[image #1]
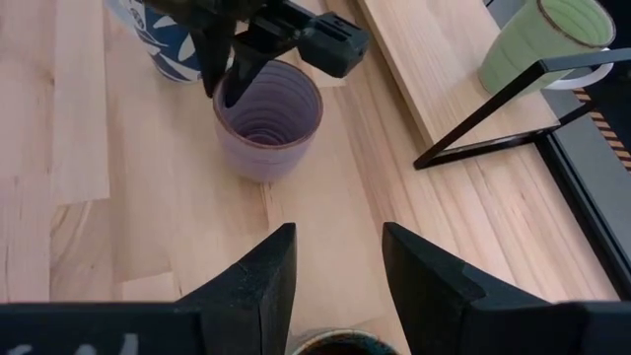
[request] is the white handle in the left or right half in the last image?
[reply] right
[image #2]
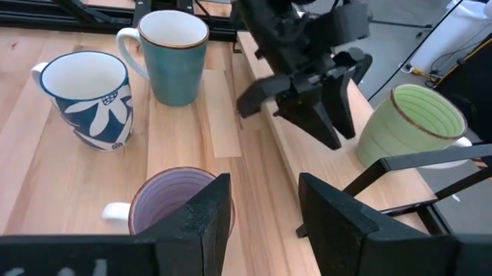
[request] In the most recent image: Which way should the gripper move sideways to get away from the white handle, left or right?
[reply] right
